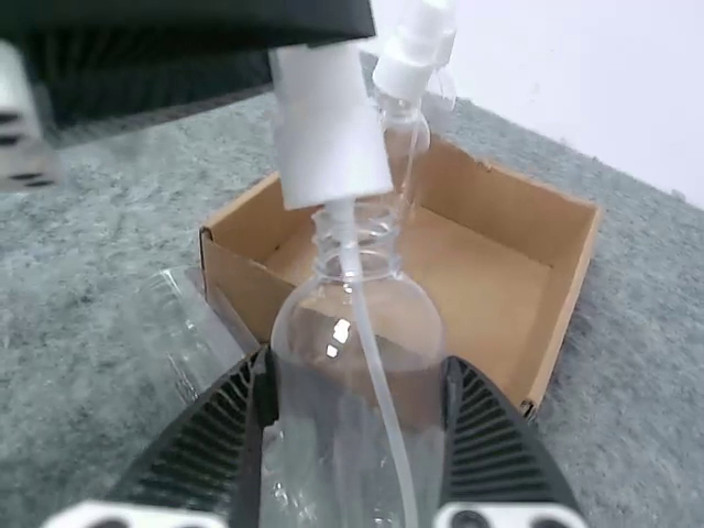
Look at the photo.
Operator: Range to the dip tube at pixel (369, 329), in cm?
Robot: 11.0 cm
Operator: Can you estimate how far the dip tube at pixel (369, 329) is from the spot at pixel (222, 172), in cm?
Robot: 25.3 cm
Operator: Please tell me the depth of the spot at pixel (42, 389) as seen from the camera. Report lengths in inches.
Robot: 8.3 in
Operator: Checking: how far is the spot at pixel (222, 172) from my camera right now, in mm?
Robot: 334 mm
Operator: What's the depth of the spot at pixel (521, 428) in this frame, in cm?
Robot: 9.7 cm
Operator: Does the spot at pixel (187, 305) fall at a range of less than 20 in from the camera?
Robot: yes
